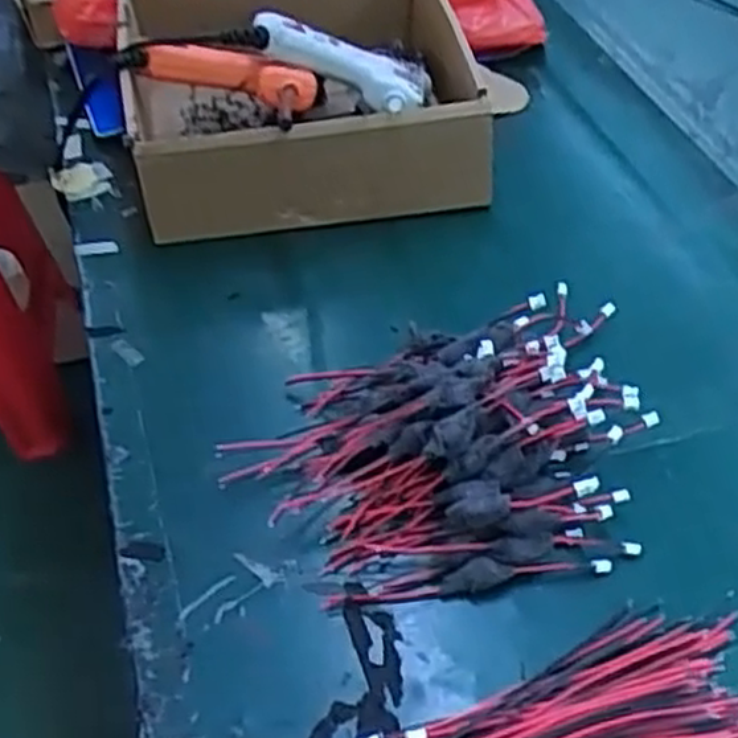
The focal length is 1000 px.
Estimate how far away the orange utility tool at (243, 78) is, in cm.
60.5
